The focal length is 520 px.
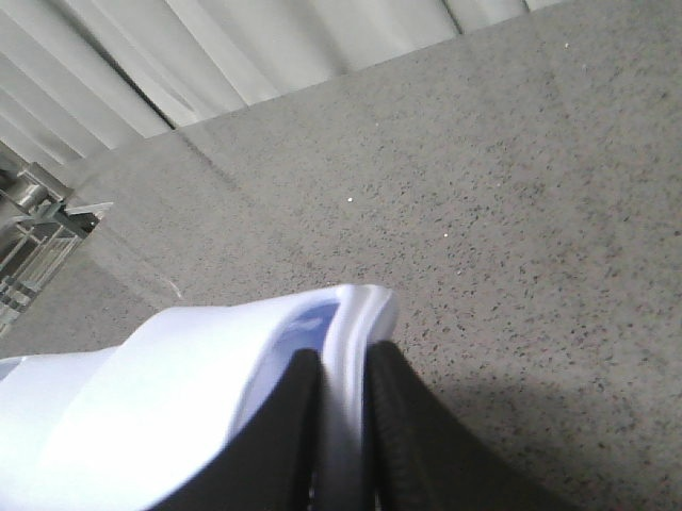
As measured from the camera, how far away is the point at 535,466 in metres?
0.238

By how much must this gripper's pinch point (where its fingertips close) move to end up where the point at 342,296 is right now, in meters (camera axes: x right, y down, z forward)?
(-0.001, -0.019, 0.012)

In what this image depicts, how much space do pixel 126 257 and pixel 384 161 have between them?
39.4 centimetres

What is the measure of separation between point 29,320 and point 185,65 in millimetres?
428

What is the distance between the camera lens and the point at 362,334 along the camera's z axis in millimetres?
113

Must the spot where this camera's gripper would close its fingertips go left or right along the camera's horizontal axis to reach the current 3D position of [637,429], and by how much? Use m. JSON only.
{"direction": "right", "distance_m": 0.124}

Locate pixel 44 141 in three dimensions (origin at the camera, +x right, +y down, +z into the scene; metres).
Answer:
(-0.696, -0.239, 1.218)

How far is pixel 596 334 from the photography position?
0.262 meters

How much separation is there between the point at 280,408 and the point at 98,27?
0.895 meters

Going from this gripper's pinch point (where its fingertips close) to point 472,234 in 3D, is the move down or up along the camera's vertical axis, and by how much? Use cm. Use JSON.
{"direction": "up", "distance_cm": 3.8}

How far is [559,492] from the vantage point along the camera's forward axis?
226mm

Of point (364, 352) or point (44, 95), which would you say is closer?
point (364, 352)

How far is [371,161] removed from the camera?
1.621ft

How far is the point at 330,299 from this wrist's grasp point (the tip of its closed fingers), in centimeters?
2.7

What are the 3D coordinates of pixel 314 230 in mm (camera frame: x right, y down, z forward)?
(-27, -13, 471)

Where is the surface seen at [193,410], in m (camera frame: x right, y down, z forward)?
(-0.040, 0.044, 0.138)

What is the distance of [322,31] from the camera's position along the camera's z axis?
646 mm

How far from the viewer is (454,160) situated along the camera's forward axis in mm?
422

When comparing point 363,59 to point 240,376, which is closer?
point 240,376

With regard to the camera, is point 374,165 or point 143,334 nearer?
point 143,334

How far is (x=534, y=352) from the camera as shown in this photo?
274 mm

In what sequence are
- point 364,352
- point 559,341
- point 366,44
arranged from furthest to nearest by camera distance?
point 366,44 > point 559,341 > point 364,352

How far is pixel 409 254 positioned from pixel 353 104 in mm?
278

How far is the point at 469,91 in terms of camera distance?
475 mm

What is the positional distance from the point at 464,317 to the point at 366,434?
229mm

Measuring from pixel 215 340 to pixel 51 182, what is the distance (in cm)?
105.9

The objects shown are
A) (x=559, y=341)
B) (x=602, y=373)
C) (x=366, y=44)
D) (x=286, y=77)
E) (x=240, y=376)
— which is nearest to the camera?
(x=240, y=376)
